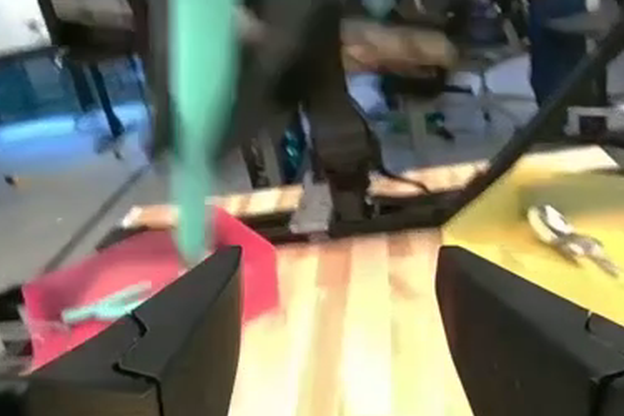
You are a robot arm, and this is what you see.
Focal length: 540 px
### Tell me the along-axis distance from the gripper's tips to the teal handle at <197, 82>.
1: 12 centimeters 2: 6 centimeters 3: 23 centimeters 4: 43 centimeters
2

### Sideways, where's the teal handle at <197, 82> compared to the fingertips?
1: 4 centimeters to the right 2: 4 centimeters to the left
2

### In the tool frame, what's the up-or-down component of the offset to the teal handle at <197, 82> from the tool axis?
1: 3 centimeters down 2: 3 centimeters up
2

